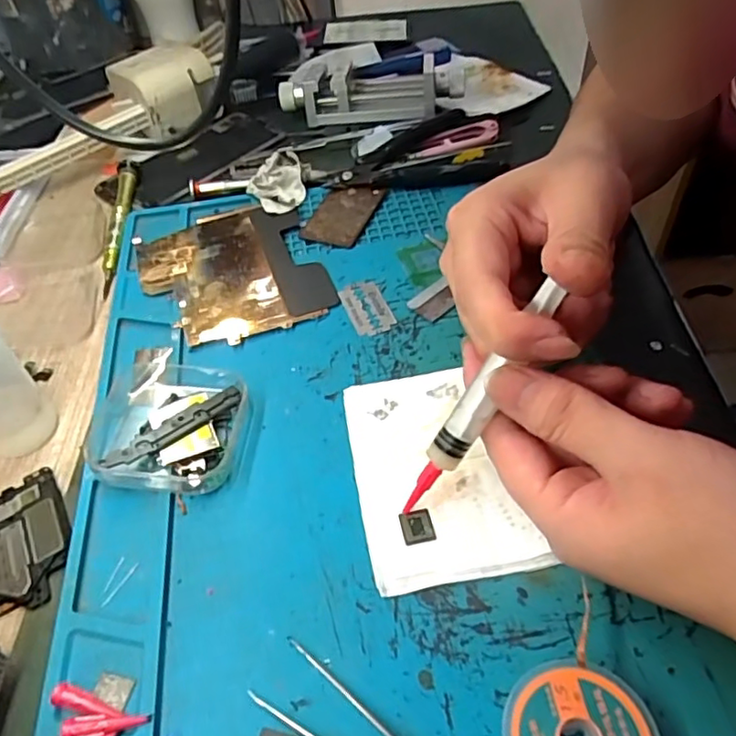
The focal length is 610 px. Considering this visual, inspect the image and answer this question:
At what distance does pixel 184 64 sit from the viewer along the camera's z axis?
1.489 ft

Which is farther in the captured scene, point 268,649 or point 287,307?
point 287,307

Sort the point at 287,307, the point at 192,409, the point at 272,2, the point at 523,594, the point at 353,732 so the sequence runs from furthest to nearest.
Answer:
the point at 272,2 > the point at 287,307 > the point at 192,409 > the point at 523,594 > the point at 353,732

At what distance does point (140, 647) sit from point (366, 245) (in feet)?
0.812

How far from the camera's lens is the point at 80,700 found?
0.209 m

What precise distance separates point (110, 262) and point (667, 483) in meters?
0.334

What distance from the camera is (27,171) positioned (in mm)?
423

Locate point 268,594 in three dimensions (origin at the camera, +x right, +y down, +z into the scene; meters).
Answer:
(-0.039, 0.088, 0.236)

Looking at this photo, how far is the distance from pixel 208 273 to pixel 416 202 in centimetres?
14.2

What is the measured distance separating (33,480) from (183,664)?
4.69 inches

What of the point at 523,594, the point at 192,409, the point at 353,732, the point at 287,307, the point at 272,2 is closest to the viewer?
the point at 353,732

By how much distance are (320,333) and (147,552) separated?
0.450ft

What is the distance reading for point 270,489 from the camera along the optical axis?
26.5 centimetres

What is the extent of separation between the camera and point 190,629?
0.230 meters

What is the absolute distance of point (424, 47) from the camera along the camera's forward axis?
1.746ft

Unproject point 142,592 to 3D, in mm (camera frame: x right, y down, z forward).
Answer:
(-88, 88, 240)

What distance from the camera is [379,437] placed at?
0.908 feet

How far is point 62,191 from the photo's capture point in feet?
1.470

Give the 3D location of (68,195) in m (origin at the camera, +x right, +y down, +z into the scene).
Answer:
(-0.218, -0.125, 0.445)

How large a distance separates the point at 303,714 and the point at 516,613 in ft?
0.273

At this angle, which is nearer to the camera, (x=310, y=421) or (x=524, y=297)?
(x=524, y=297)

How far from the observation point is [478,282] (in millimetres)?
218

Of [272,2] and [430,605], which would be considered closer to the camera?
[430,605]
